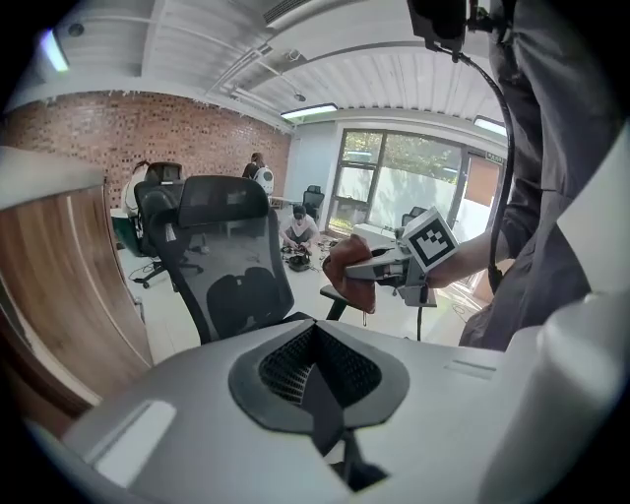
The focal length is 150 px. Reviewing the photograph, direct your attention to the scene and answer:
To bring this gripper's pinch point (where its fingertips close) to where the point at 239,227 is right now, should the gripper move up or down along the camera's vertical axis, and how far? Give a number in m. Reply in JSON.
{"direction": "up", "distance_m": 0.136}

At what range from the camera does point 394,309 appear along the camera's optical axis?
1453 millimetres

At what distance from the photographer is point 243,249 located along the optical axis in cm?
56.2

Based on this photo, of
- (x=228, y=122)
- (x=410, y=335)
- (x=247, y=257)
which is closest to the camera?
(x=247, y=257)

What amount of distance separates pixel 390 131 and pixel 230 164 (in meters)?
3.261

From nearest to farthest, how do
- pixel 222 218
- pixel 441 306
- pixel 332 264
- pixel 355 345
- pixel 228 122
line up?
pixel 355 345 → pixel 332 264 → pixel 222 218 → pixel 441 306 → pixel 228 122

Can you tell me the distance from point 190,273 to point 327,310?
118.8cm

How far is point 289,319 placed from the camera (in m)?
0.665

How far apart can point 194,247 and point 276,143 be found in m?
3.586

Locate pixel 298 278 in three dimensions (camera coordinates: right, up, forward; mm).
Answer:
(-181, -357, 1755)

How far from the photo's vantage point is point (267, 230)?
659 mm

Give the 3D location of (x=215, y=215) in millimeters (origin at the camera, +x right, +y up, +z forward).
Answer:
(-346, 117, 459)

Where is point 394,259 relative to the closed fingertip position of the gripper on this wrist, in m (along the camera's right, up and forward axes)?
(0.122, 0.036, 0.113)

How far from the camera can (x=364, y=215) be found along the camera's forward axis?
305.9 cm

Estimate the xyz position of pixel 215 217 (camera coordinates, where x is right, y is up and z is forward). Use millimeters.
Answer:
(-347, 111, 462)

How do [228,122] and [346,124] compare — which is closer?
[228,122]

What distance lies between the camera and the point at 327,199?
319.9 cm

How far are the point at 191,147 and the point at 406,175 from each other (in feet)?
12.763

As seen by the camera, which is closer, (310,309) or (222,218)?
(222,218)

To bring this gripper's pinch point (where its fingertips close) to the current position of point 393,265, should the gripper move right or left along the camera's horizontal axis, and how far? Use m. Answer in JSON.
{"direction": "right", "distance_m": 0.122}

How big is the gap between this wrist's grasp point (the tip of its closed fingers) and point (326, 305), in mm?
1385

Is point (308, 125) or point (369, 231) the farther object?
point (308, 125)

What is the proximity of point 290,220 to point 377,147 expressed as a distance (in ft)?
7.822

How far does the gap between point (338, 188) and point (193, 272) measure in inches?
130.71

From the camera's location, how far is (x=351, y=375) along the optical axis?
66 mm

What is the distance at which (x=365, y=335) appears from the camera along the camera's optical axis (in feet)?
0.263

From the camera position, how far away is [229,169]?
2449 millimetres
